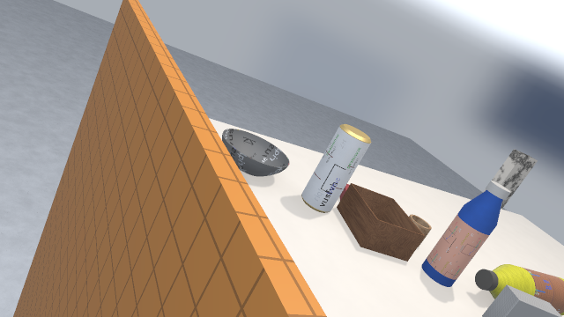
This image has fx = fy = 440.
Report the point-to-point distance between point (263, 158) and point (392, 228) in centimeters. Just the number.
24.1
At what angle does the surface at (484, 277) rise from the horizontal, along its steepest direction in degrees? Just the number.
90
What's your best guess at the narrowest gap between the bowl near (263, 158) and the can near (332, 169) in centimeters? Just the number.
3.9
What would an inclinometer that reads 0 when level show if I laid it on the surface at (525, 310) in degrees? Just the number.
90
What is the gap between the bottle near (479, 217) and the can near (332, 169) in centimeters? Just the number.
16.1
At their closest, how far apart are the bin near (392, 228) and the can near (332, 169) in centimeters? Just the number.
2.1
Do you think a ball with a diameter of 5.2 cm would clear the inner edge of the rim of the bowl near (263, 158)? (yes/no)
Yes.
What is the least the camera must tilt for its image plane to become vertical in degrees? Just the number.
18
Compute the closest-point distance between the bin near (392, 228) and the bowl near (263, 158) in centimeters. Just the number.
10.4
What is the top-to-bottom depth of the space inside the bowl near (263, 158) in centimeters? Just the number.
3.1
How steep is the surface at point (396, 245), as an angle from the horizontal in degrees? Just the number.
90
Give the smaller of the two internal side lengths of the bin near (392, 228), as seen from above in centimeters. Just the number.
8.5
